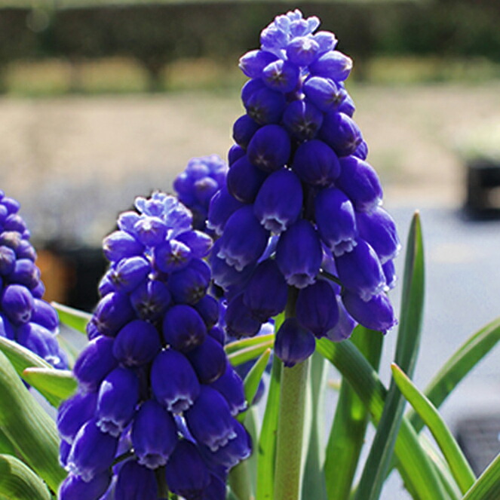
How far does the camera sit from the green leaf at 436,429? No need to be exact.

212 mm

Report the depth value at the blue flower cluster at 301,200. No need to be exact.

178 mm

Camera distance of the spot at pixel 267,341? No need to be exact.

216 mm

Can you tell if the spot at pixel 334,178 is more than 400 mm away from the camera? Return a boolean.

false

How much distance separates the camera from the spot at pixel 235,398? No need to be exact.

181 mm

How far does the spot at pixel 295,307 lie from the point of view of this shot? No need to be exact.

185 mm

